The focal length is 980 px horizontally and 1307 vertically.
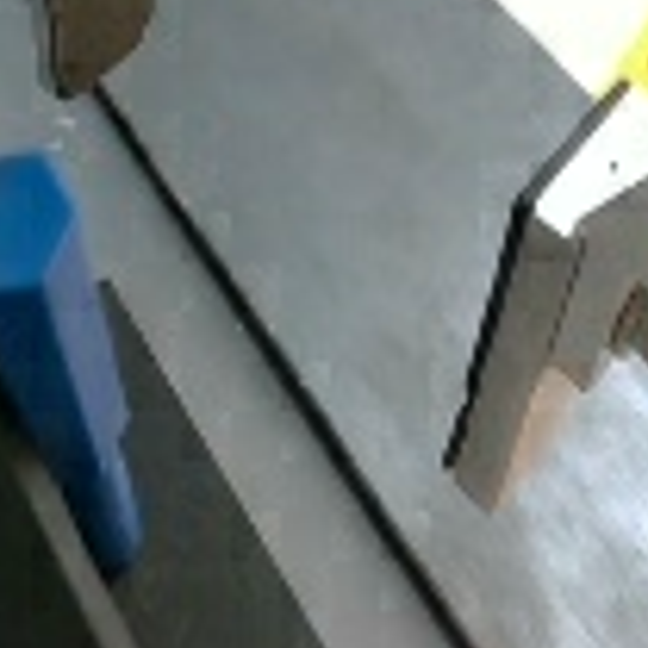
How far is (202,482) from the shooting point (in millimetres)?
245

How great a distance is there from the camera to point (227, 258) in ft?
1.46

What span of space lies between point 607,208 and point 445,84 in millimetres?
406

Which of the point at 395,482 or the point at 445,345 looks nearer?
the point at 395,482

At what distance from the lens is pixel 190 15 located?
518 mm

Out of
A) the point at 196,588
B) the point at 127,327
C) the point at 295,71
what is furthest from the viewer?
the point at 295,71

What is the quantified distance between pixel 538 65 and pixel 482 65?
1.09 inches

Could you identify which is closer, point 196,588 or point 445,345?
point 196,588

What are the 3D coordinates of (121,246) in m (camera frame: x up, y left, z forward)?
(0.024, 0.084, 0.400)

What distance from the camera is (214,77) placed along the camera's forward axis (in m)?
0.50

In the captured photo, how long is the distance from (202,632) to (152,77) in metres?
0.31

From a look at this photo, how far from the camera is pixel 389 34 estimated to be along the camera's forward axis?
51.6 cm

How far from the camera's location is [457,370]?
0.42 m

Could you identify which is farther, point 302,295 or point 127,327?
point 302,295

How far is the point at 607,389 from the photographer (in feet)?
1.39

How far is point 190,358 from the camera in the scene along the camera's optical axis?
1.237 ft

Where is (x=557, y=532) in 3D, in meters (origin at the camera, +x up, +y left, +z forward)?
(-0.062, -0.090, 0.390)

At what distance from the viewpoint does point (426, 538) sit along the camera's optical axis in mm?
386

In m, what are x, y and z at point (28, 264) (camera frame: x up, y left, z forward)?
(0.007, 0.047, 0.151)

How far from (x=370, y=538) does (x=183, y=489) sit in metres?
0.15

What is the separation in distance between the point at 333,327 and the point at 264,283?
35 millimetres

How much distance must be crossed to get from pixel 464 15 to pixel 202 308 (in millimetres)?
199

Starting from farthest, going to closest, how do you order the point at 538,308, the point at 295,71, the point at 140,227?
1. the point at 295,71
2. the point at 140,227
3. the point at 538,308
